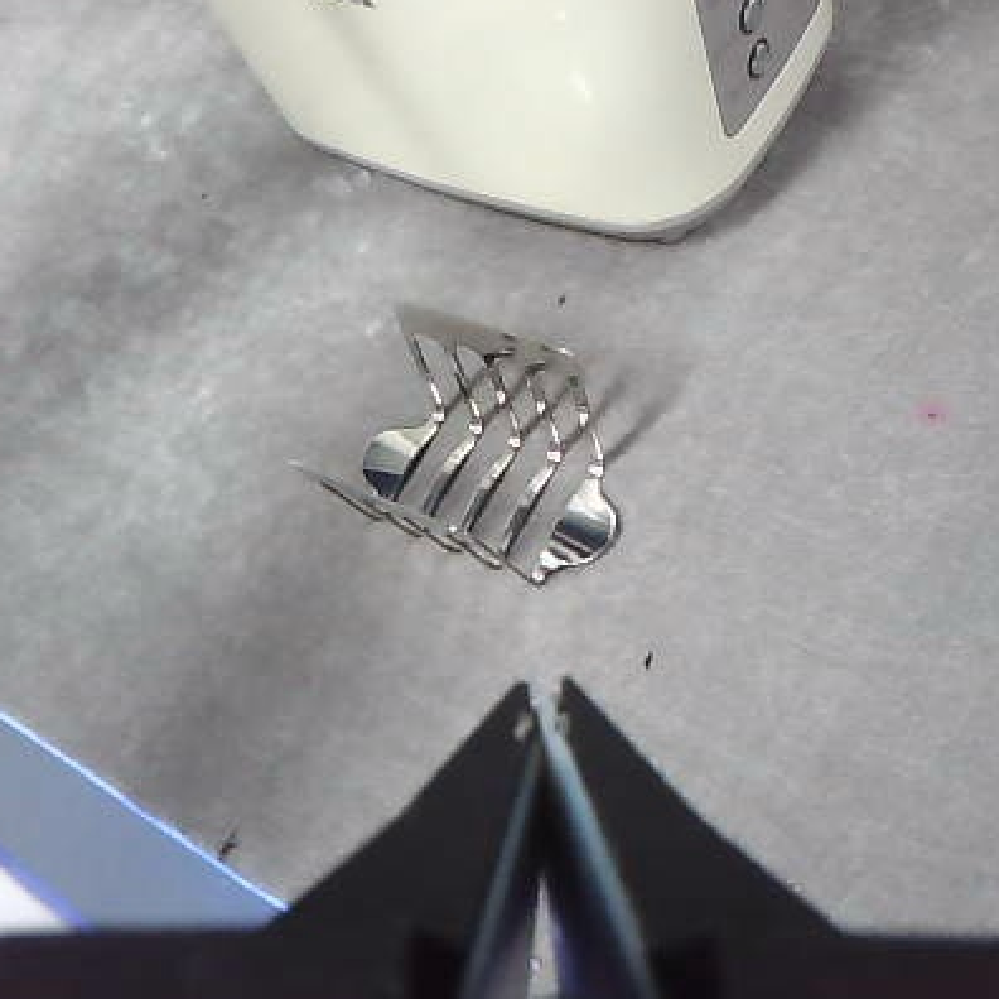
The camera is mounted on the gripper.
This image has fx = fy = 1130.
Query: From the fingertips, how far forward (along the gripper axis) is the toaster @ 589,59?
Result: Roughly 29.9 centimeters.
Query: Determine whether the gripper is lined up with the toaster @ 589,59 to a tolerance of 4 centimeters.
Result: No.
